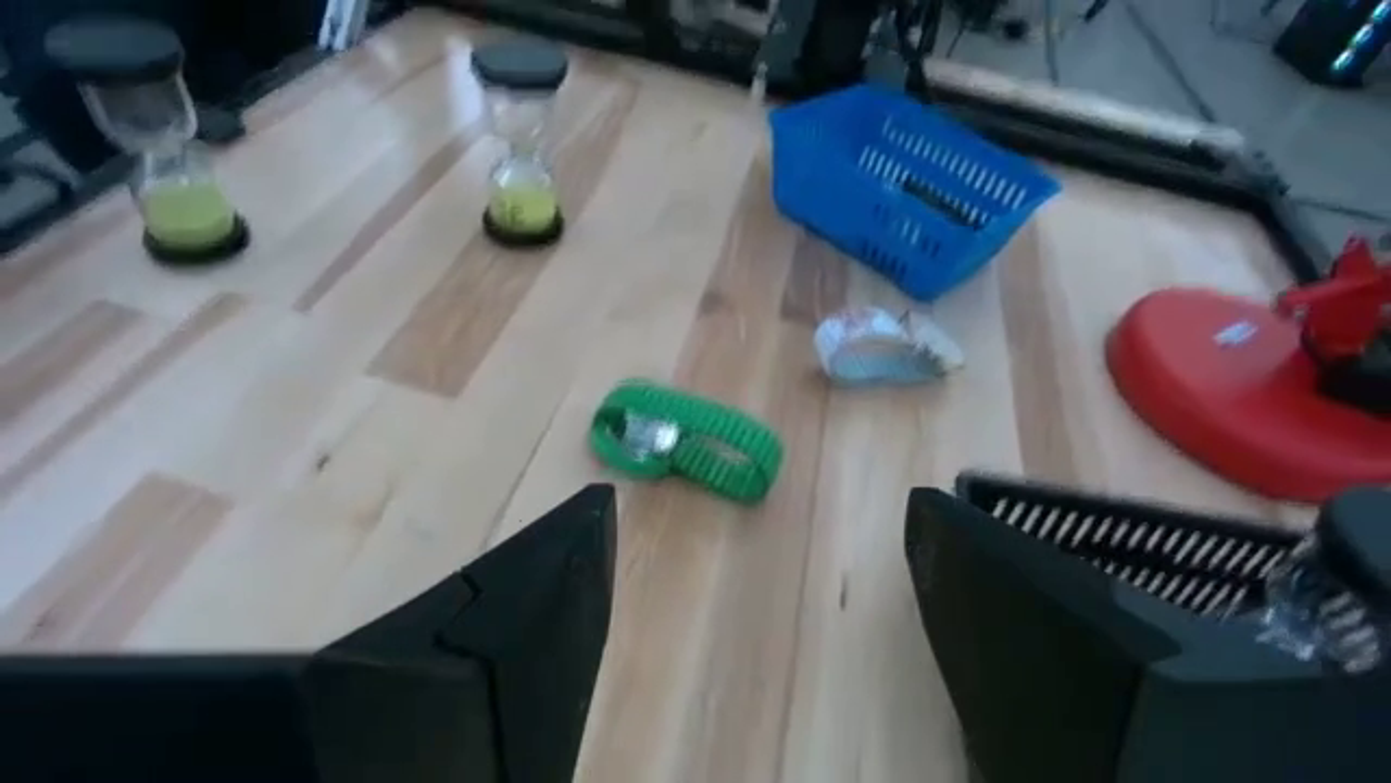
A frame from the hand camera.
The overall length of the green watch works out to 8.0 cm.
From the viewpoint of this photo, the green watch is 29.7 cm away.
